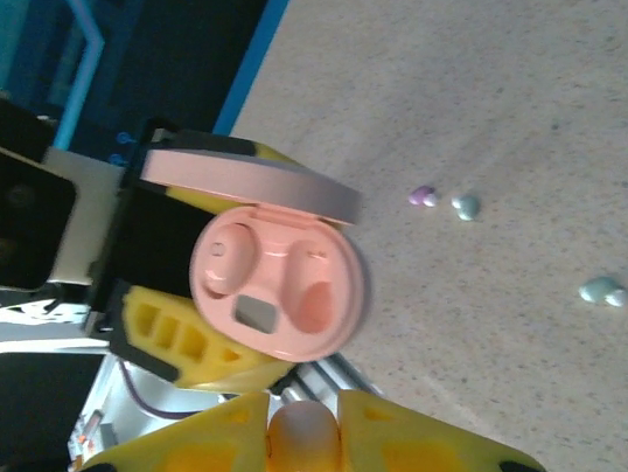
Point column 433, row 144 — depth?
Looks like 45.3 cm.
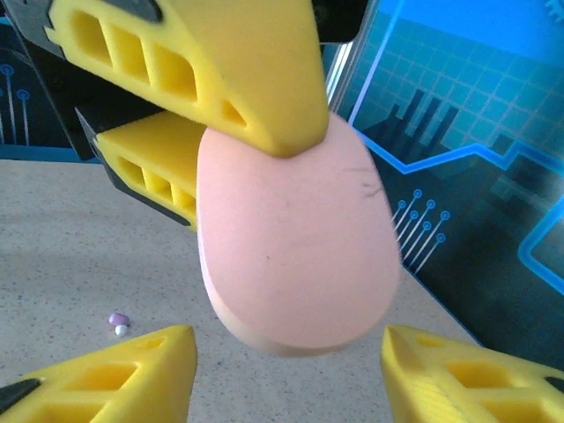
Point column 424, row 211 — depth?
Looks like 68.1 cm.
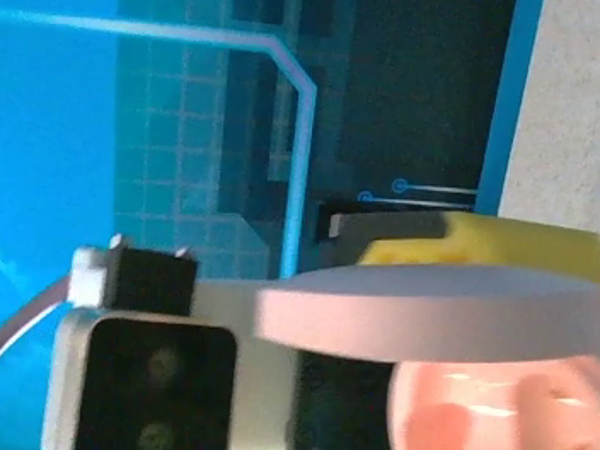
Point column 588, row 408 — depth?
Looks like 9.1 cm.
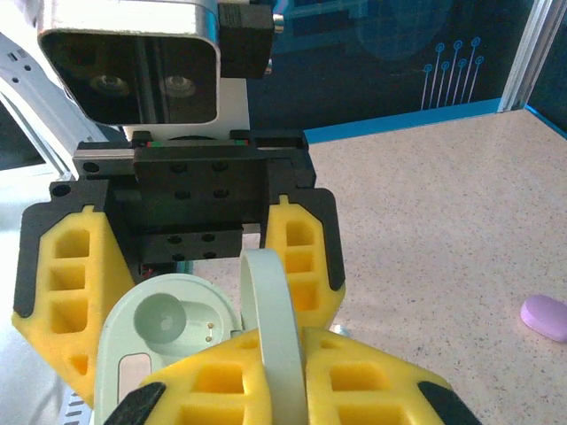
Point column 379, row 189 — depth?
Looks like 61.0 cm.
